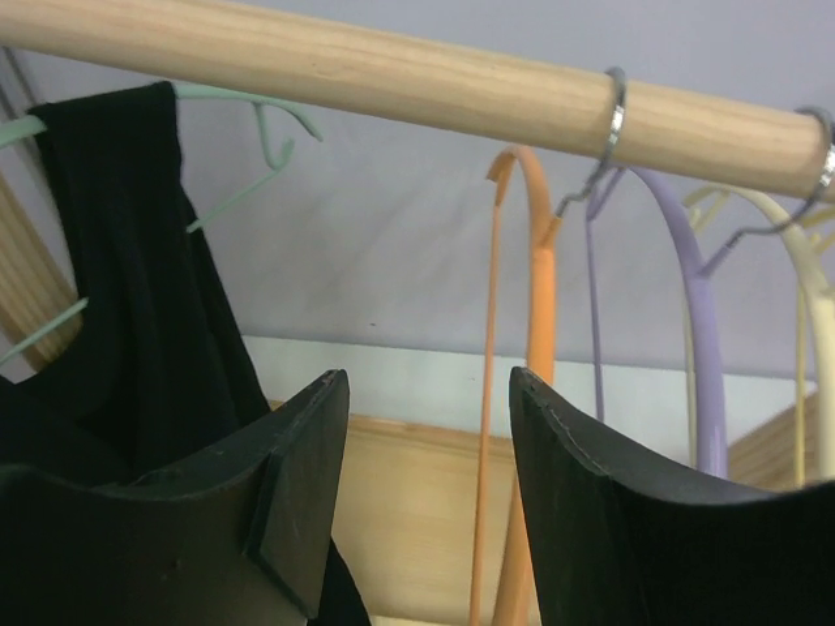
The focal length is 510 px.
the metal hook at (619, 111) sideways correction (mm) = right 62
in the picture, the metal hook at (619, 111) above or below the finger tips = above
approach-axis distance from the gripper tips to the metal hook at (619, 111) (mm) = 77
